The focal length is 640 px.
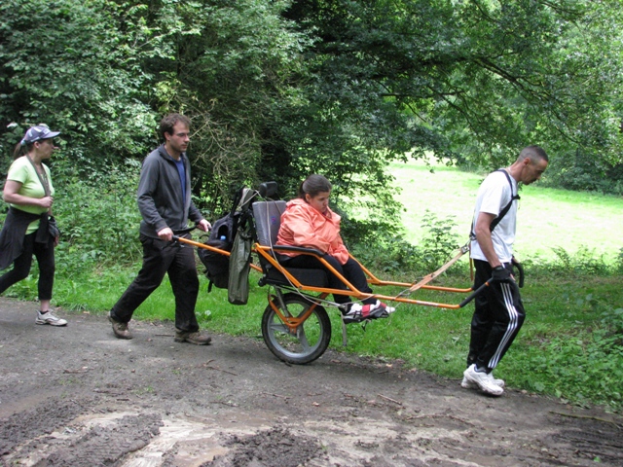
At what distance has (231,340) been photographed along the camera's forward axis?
6.65 m

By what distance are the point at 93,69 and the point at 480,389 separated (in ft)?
28.2

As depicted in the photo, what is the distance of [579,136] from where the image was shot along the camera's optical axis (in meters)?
13.5

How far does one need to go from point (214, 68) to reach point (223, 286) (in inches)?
256

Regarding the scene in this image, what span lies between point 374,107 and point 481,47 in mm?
2696

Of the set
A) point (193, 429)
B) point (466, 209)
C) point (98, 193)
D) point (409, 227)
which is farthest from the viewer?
point (466, 209)

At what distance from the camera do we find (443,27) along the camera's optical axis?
12648mm

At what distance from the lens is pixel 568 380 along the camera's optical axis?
17.7 feet

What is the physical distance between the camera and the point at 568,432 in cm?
446

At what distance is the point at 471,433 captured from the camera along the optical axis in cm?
432

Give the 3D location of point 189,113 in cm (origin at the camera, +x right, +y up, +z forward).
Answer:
(-219, 216, 1153)

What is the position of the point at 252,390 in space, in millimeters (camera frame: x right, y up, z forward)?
(-466, -1243, 5082)

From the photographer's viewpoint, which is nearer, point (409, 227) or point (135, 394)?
point (135, 394)

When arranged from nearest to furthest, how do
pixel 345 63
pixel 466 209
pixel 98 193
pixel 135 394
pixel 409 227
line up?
pixel 135 394
pixel 98 193
pixel 345 63
pixel 409 227
pixel 466 209

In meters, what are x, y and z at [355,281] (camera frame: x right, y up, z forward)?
(0.38, -0.42, 5.59)

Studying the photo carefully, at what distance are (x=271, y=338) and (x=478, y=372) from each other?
1.89 m

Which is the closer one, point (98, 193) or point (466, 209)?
point (98, 193)

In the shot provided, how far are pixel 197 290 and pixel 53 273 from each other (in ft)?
5.37

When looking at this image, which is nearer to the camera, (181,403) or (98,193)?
(181,403)

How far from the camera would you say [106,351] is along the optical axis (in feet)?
19.6

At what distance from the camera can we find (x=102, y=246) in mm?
9758

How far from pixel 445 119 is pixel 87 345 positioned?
10.6 m

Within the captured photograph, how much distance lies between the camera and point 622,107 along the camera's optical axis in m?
13.7
